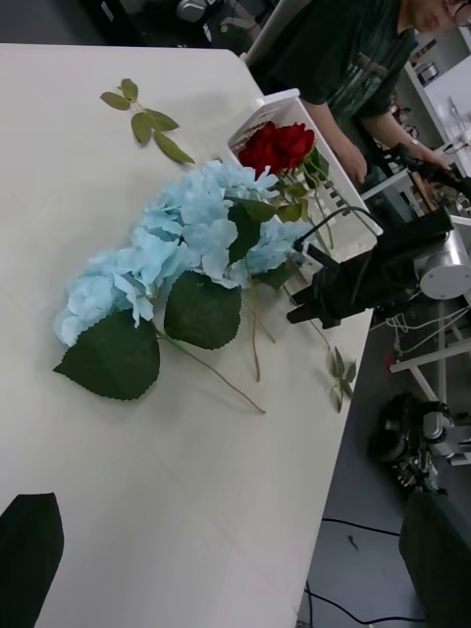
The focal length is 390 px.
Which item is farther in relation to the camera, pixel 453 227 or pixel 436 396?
pixel 436 396

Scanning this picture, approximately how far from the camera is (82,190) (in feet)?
1.47

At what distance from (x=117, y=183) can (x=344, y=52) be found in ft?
3.05

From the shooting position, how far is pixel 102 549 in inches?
12.70

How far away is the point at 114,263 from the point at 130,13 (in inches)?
77.00

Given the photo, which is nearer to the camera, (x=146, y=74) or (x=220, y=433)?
(x=220, y=433)

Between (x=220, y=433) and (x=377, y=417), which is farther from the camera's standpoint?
(x=377, y=417)

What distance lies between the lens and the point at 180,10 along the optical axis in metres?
1.90

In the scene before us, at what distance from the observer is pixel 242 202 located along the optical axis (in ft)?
1.38

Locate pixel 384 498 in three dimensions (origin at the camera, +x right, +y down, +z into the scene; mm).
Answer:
(831, 1020, 2104)

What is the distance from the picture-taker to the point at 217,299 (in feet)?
1.37

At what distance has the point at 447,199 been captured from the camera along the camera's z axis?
8.996 feet

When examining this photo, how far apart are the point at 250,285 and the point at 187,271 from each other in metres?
0.23

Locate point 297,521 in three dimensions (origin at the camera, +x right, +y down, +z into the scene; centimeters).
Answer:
(8.5, 27.4, 50.5)

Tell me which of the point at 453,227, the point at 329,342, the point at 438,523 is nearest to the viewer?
the point at 438,523

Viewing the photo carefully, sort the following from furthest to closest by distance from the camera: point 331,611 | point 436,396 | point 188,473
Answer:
point 436,396, point 331,611, point 188,473

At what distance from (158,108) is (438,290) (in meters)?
0.51

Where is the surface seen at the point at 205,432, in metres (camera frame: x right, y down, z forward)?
(-0.032, 0.138, 0.449)

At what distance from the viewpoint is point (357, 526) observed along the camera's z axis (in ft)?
6.07

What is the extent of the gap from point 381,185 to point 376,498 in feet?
6.45

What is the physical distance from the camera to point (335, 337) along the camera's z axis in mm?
772

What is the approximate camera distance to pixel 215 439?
45.6cm

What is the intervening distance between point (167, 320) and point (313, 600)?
161.2 cm
